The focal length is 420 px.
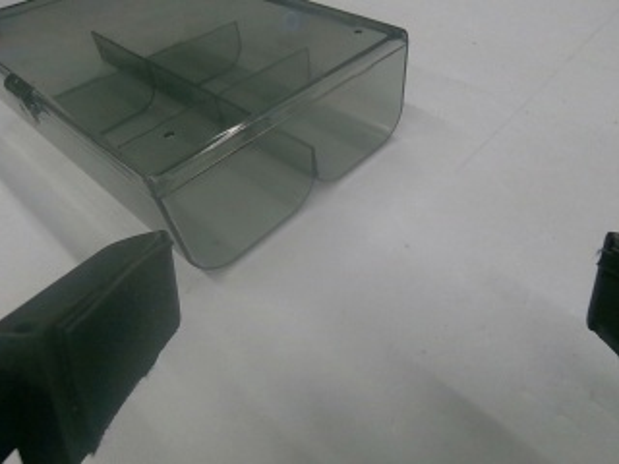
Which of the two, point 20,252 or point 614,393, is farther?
point 20,252

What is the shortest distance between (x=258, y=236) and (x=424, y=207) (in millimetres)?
68

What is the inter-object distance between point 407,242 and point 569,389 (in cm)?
7.0

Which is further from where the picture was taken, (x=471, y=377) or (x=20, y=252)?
(x=20, y=252)

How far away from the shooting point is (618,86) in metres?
0.217

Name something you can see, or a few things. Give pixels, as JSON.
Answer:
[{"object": "smoky divided box", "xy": [217, 116]}]

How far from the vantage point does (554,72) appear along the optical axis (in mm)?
231

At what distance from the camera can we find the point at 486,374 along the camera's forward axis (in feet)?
0.394

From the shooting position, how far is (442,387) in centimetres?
11.9

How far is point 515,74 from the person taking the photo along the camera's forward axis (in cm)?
23.3

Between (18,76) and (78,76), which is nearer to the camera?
(18,76)

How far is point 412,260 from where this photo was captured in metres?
0.151

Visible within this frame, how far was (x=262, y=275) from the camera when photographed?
6.02 inches

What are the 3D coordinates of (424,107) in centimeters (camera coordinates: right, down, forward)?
(6.1, -6.6, 21.7)

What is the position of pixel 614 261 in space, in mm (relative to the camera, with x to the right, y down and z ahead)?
(56, 6, 73)

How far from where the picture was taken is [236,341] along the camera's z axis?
0.136m

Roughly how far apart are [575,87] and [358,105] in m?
0.139

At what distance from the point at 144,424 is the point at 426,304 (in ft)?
0.301
